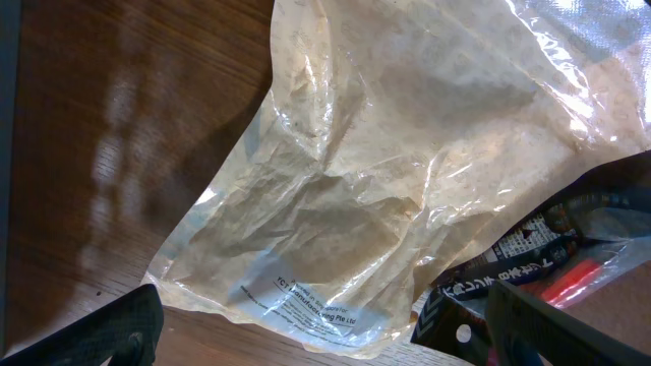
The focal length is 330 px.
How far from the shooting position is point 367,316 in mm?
160

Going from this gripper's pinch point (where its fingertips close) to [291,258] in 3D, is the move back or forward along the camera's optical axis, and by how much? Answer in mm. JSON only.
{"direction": "forward", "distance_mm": 61}

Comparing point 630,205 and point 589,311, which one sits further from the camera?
point 589,311

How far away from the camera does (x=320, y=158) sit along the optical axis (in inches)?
6.06

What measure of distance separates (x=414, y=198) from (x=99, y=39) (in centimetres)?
16.2

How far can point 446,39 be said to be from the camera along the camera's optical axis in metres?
0.14

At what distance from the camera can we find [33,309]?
0.735 ft

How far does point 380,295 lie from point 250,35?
0.13 metres

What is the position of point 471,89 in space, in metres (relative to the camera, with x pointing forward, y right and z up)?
(0.147, 0.064, 0.042)

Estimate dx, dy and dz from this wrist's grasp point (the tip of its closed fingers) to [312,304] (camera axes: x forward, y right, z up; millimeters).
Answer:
(59, -6, -23)

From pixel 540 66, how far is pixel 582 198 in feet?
0.22

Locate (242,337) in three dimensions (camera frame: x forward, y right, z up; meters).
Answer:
(0.220, -0.057, -0.103)

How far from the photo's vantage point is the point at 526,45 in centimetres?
13.8

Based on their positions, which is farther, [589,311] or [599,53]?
[589,311]

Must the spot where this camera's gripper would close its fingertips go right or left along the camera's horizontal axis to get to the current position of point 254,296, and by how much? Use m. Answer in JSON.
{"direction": "left", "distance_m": 0.035}

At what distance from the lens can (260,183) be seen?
0.16 meters

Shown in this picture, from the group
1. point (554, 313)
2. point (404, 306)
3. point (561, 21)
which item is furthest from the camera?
point (404, 306)

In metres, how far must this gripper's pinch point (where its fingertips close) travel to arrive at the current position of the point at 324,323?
0.07

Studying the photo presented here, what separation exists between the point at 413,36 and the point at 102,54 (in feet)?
0.47

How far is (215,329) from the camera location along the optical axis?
219 mm

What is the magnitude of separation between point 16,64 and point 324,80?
149mm

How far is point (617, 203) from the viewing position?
0.495 ft

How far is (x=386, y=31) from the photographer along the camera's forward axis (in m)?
0.14

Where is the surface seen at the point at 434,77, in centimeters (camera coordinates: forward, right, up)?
(14.6, 4.8, 4.7)

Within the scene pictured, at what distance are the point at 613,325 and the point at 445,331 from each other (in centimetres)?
10.5

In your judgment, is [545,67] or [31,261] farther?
[31,261]

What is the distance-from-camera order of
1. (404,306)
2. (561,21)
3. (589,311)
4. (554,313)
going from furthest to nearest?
(589,311) > (404,306) > (561,21) > (554,313)
